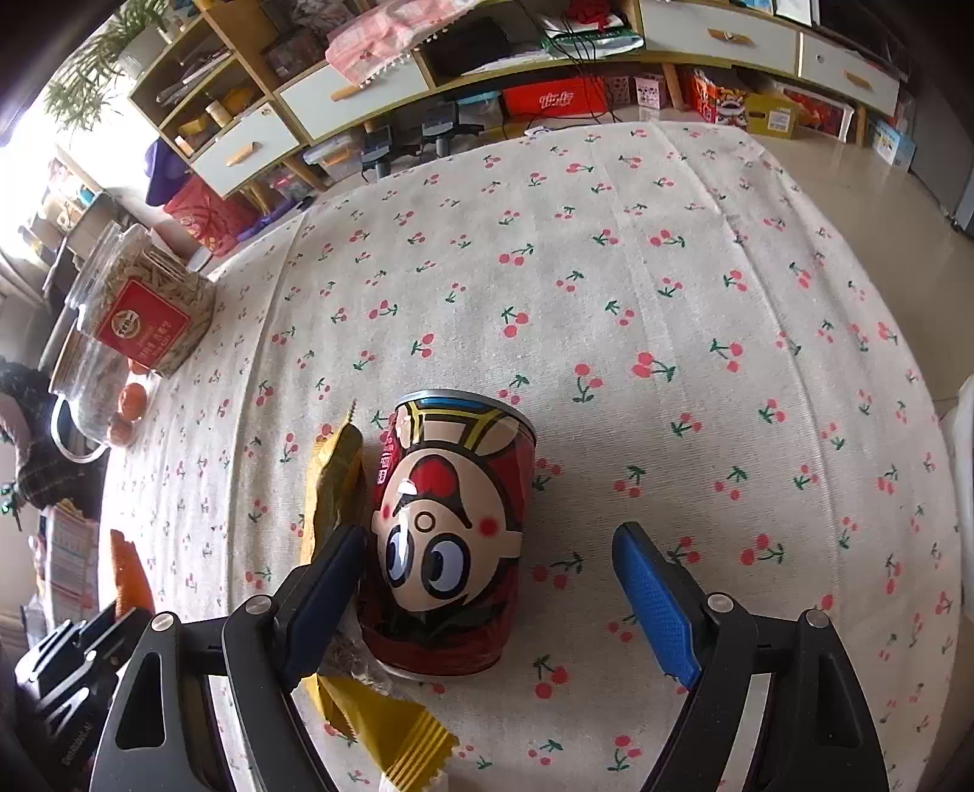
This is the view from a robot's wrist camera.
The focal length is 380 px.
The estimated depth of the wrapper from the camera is 134 millimetres.
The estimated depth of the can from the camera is 97 millimetres.
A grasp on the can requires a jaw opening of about 45 millimetres.
